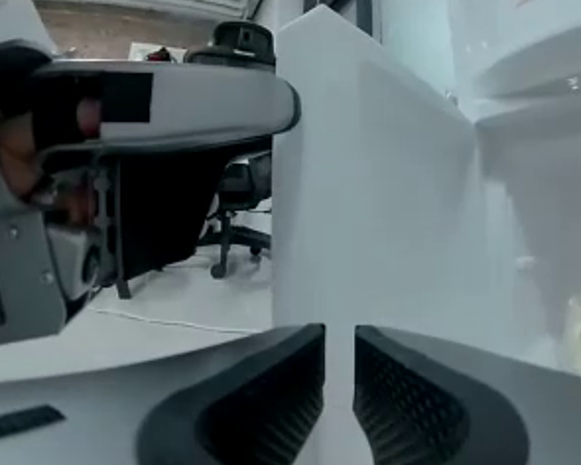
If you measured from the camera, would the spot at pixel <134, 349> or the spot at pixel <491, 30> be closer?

The spot at pixel <491, 30>

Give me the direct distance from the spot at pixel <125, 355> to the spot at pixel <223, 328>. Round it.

0.24 m

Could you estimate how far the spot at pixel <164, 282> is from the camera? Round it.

1.17 m

